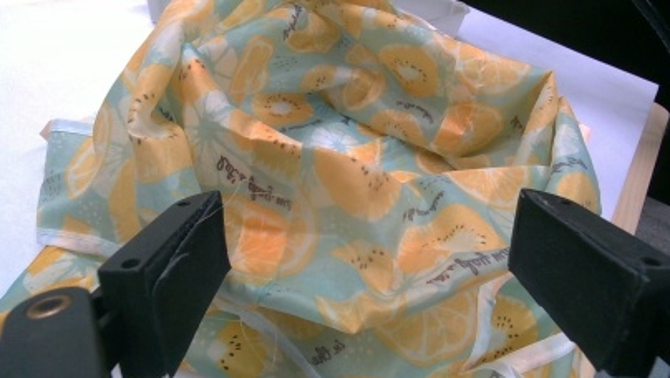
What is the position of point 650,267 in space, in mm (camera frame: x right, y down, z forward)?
(51, 13, 58)

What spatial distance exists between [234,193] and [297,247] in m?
0.028

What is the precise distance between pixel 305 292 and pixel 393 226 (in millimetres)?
40

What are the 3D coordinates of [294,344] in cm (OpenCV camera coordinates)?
(-1.4, 5.5, 12.8)

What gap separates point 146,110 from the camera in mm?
117

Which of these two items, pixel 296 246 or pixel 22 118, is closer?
pixel 296 246

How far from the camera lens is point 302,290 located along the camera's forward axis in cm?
11.3

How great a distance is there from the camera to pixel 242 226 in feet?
0.386

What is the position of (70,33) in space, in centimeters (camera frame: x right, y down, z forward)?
(-23.5, -13.8, 31.2)

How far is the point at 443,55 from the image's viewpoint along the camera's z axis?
226 millimetres

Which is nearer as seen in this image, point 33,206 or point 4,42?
point 33,206

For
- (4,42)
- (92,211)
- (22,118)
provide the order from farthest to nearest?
1. (4,42)
2. (22,118)
3. (92,211)

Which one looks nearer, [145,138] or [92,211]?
[145,138]

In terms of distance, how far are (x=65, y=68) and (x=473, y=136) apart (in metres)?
0.312

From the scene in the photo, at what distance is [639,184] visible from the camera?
0.317 m

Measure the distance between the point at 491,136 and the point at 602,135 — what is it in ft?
0.669

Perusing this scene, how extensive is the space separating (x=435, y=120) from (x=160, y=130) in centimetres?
18.4

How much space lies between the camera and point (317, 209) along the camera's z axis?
0.123 metres

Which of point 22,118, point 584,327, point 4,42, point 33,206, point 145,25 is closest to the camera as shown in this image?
point 584,327

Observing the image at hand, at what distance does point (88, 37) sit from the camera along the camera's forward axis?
31.3cm

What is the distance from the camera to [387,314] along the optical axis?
11.0 centimetres

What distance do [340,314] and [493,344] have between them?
0.246 feet

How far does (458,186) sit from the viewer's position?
0.148 meters
